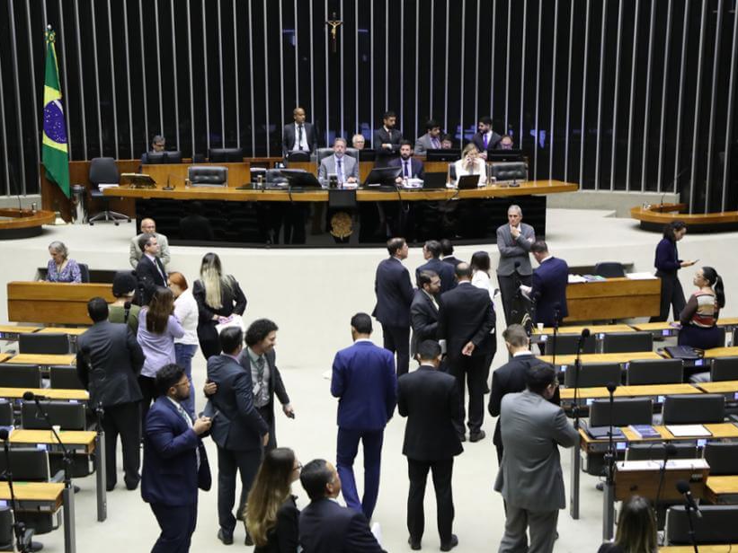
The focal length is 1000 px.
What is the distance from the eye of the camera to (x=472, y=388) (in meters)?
8.14

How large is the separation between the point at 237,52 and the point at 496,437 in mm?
11821

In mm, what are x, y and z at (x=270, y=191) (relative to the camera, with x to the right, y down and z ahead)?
(-1133, -973, 11384)

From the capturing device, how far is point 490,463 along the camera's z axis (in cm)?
780

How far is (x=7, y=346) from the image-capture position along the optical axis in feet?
35.5

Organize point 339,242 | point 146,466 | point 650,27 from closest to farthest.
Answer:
point 146,466 → point 339,242 → point 650,27

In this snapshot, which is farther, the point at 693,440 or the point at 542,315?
the point at 542,315

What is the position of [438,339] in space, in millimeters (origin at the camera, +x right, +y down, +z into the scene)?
(557, 510, 8030)

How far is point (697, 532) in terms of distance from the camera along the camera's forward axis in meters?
5.32

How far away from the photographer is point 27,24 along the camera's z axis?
49.5 ft

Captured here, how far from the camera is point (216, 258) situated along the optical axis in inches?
334

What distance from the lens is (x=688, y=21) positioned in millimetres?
15330

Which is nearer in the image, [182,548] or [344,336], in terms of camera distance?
[182,548]

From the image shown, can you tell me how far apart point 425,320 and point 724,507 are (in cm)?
326

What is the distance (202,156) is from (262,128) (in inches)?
63.0

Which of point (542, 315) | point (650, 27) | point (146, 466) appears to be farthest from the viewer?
point (650, 27)

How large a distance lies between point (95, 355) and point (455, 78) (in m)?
11.3

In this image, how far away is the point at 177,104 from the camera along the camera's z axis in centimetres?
1651

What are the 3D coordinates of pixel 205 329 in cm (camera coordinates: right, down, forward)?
(-142, 46, 860)

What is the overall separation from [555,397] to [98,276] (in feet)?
21.6

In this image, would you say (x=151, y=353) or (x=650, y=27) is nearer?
(x=151, y=353)

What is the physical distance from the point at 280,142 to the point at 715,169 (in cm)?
706

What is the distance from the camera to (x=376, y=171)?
11645 mm
